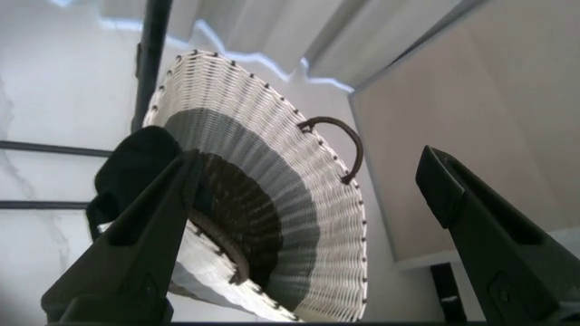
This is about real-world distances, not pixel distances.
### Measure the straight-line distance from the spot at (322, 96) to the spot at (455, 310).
Just about 1006 mm.

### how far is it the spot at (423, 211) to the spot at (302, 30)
Around 773 mm, point to point.

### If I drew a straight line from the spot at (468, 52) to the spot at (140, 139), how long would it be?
roughly 1088 mm

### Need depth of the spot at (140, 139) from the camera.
363 mm, roughly.

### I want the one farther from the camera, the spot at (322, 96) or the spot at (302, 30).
The spot at (322, 96) is more distant.

